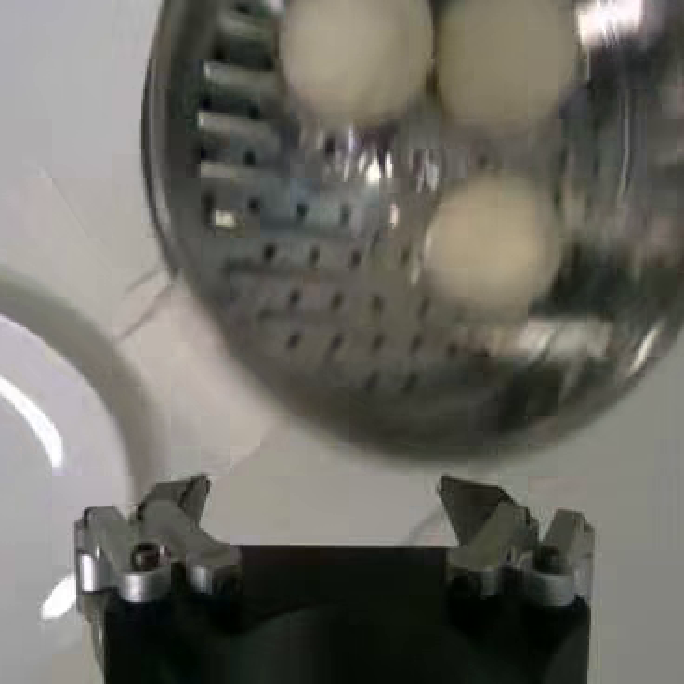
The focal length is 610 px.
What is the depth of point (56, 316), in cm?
43.3
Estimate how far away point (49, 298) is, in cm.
42.9
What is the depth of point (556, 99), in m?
0.309
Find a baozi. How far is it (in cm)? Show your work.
Position in the image: (493, 238)
Opposite edges: (468, 307), (521, 179)
Size in the image = sqrt((521 - 468)^2 + (307 - 179)^2) = 139 px
True size: about 7.3 cm
Depth = focal length * true size / size in the image = 610 * 7.3 / 139 = 32.0 cm
